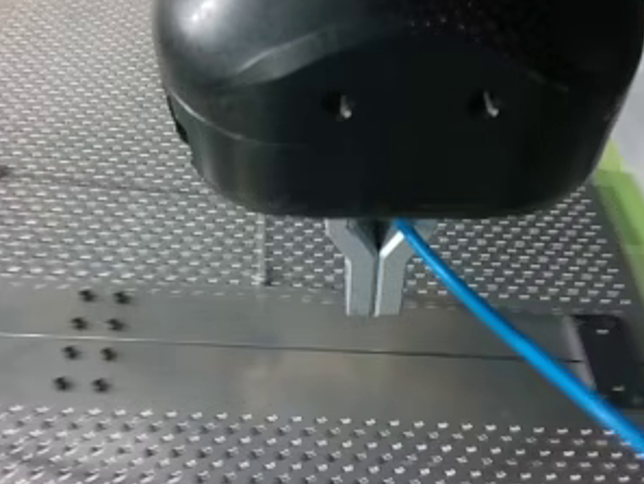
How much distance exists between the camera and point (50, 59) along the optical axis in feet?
2.719

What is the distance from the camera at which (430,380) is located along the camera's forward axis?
1.844 feet

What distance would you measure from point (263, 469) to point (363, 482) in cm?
7.6

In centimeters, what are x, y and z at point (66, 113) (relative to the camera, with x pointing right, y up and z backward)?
(-29.3, 14.6, -76.0)

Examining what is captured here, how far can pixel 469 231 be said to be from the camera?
0.691 metres

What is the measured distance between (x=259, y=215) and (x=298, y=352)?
17.2 centimetres

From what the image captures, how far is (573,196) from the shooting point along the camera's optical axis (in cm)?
74.2

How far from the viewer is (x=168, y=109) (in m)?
0.784

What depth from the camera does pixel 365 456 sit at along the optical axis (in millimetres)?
510

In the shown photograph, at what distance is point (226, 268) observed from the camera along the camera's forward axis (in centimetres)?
62.8

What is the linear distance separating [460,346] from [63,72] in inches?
22.71

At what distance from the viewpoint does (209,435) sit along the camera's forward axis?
0.511 m

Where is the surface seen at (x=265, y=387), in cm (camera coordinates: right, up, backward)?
(-4.7, -12.1, -54.4)

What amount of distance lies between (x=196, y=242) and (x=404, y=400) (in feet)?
0.833

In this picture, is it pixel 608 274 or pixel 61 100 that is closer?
pixel 608 274

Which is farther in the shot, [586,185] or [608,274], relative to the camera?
[586,185]

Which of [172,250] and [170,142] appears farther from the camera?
[170,142]

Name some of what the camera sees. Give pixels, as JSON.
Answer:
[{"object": "thin blue cable", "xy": [527, 359]}]
